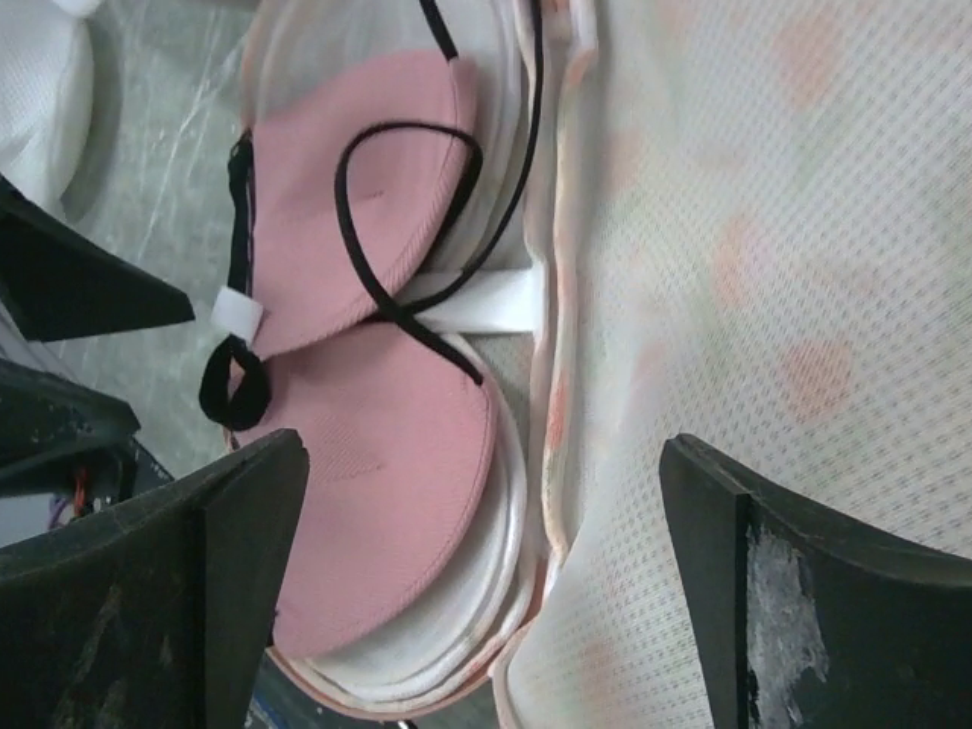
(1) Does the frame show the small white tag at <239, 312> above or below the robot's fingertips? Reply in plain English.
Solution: The small white tag at <239, 312> appears above the robot's fingertips in the frame.
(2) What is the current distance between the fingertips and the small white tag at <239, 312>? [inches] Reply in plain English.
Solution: The fingertips are 5.9 in from the small white tag at <239, 312>.
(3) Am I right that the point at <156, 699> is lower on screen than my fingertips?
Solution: Yes.
